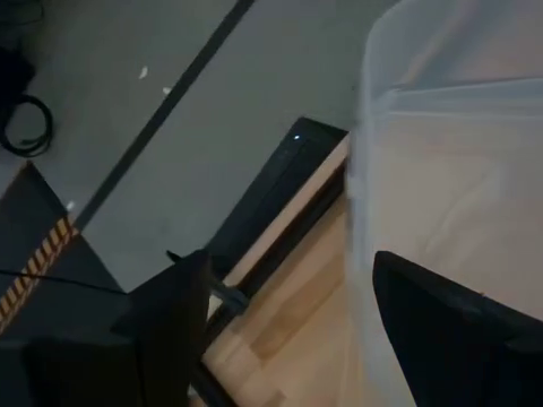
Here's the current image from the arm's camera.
Q: Estimate how far from the lens point (212, 358) is. In inches, please. Just the number.
A: 18
Q: What's the range from the camera to point (145, 310) (inches)? Just the number.
A: 3
Q: Point (451, 163) vs point (396, 280), which is nearer the lens?
A: point (396, 280)
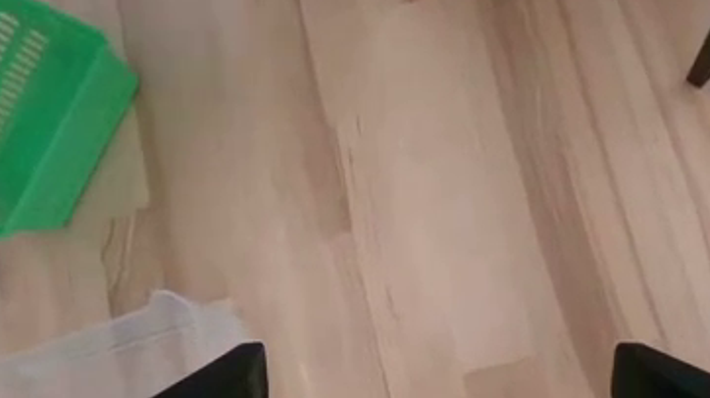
Q: Estimate how far from the lens point (34, 106) is. In inches, please. Just the number.
A: 20
Q: What's the range from the camera to point (403, 179) (inches)? Just the number.
A: 16
Q: Point (285, 181) vs point (616, 285), which is nearer the lens?
A: point (616, 285)
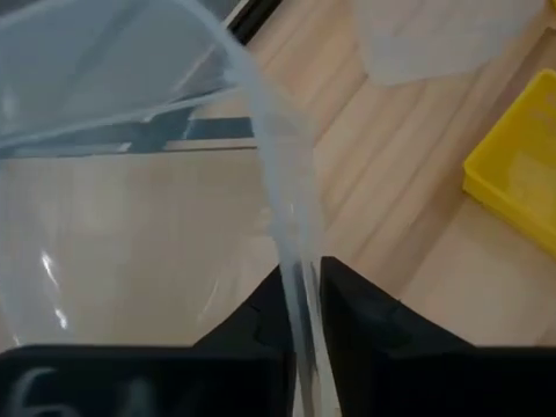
Q: Estimate how far from the lens point (498, 290) is. In inches, please. Just the number.
A: 12
Q: What's the range from the camera to point (491, 189) (inches)? Just the number.
A: 11
Q: Point (356, 138) vs point (509, 118), which is nearer the lens?
A: point (509, 118)
